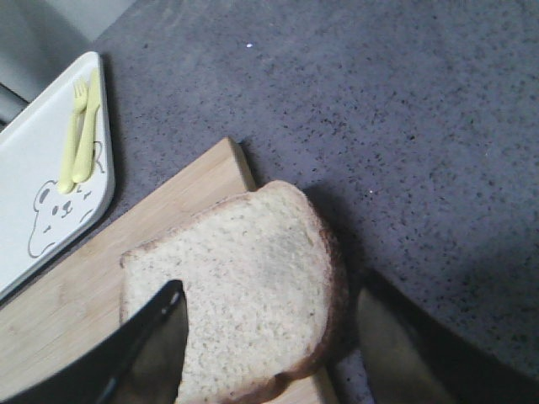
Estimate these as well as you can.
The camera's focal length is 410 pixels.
Report fingertip-to-bread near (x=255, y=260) range.
1) 16 centimeters
2) 10 centimeters
Answer:
2
